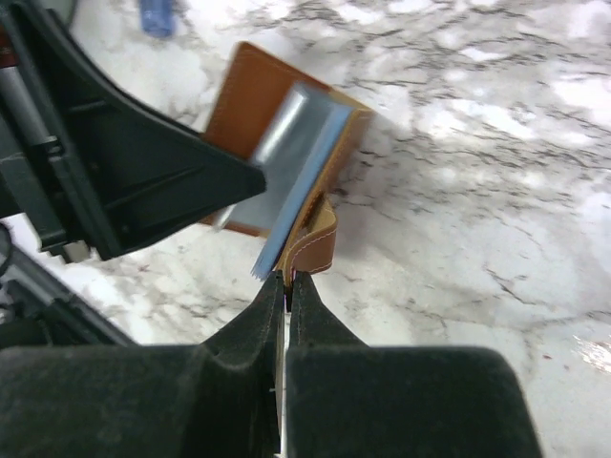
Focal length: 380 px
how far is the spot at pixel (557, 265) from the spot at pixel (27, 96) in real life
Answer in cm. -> Approximately 24.0 cm.
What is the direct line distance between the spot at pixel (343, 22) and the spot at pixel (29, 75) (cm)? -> Approximately 16.6 cm.
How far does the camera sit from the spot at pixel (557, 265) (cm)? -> Approximately 18.1 cm.
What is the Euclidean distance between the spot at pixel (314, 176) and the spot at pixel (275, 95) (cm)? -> Approximately 5.6 cm.
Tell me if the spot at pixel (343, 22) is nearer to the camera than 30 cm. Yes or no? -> Yes.
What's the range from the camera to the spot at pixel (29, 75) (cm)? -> Approximately 13.3 cm.
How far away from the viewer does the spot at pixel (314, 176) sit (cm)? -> Approximately 17.2 cm.
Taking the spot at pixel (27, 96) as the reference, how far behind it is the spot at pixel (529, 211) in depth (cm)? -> Approximately 4.6 cm.
